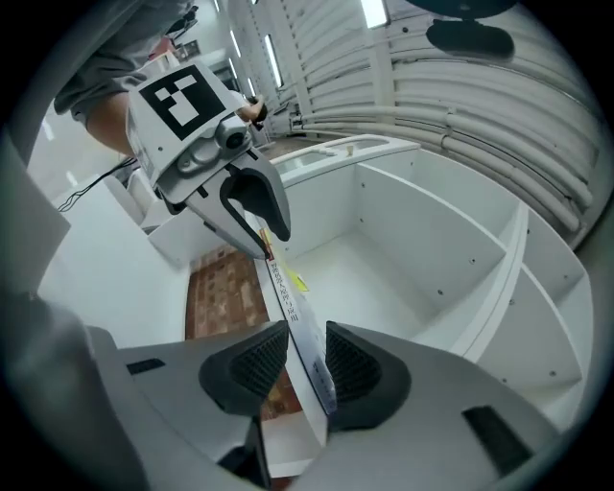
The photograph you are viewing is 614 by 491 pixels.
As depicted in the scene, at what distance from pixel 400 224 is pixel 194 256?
2.983ft

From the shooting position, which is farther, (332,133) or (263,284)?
(332,133)

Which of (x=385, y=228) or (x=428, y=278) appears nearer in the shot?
(x=428, y=278)

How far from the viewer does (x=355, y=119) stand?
124.9 centimetres

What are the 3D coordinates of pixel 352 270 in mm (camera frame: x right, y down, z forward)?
(137, 71, 430)

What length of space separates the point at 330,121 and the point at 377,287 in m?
2.21

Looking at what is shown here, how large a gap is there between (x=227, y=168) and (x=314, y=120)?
2.61 m

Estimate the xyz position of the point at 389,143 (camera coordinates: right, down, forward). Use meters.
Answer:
(0.297, -0.378, 0.416)

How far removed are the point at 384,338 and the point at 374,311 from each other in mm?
319

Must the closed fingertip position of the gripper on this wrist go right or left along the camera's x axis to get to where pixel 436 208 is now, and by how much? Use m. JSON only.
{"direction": "right", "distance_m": 0.245}

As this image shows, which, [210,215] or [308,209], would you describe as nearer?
[210,215]

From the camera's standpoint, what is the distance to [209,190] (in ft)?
0.36

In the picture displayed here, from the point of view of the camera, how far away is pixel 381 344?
63 millimetres

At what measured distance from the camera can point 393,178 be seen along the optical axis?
0.28 m

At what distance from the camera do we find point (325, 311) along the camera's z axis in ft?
1.22

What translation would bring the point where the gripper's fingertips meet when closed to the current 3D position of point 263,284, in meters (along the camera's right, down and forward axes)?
(-0.045, -0.010, 0.057)

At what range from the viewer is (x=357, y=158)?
0.35m

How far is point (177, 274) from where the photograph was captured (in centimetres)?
60.3

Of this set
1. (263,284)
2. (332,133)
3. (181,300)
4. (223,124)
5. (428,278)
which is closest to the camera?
(223,124)

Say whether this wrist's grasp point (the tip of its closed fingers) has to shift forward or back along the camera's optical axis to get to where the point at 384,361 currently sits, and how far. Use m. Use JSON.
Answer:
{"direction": "back", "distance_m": 0.058}

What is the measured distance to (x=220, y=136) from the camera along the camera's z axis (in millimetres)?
95

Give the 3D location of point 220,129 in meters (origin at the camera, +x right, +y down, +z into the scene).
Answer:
(-0.074, -0.099, 0.091)

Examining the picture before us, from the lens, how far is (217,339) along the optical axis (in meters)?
0.06

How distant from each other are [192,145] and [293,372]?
21.1 cm

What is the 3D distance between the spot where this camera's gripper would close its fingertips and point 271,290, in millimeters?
60

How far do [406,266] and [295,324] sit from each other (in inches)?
14.25

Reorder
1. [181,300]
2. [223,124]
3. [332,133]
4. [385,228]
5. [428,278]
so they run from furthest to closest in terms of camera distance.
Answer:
[332,133] > [181,300] > [385,228] > [428,278] > [223,124]
